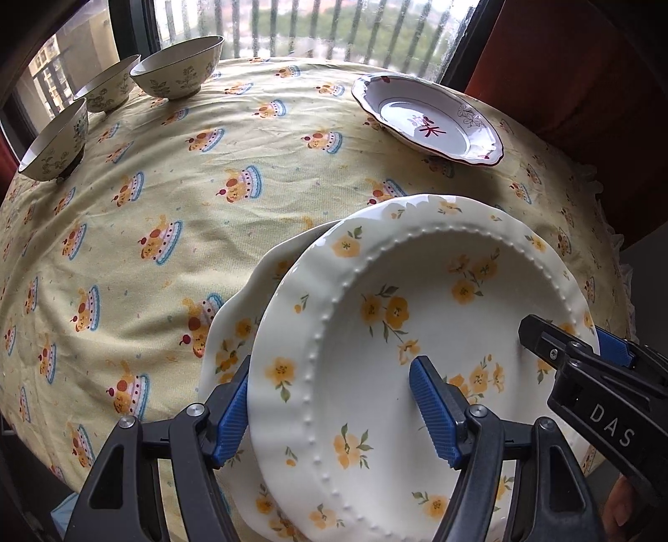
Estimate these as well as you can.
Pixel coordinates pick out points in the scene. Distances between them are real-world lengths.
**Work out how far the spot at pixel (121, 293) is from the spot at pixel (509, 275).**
The distance from the spot at pixel (121, 293) to the spot at pixel (509, 275) is 0.261 metres.

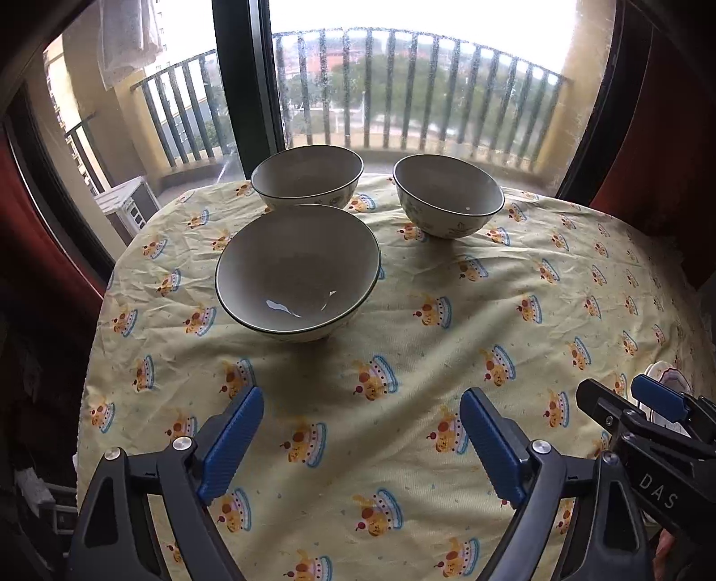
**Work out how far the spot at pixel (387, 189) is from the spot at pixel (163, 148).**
The distance from the spot at pixel (387, 189) to the spot at pixel (163, 148) is 2.437 metres.

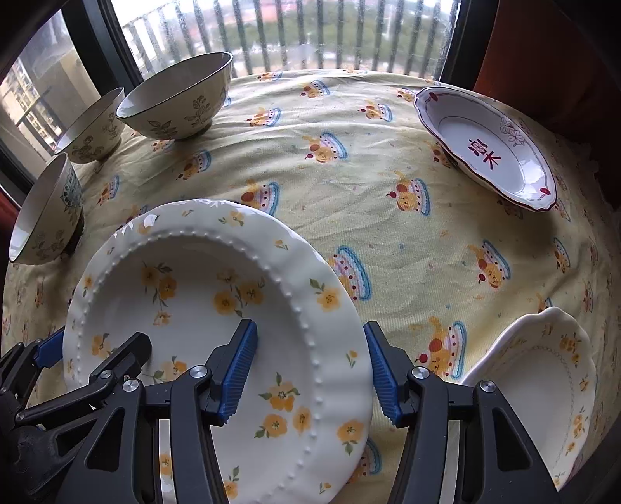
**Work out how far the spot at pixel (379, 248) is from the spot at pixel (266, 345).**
The distance from the spot at pixel (379, 248) to the spot at pixel (266, 345) is 0.092 metres.

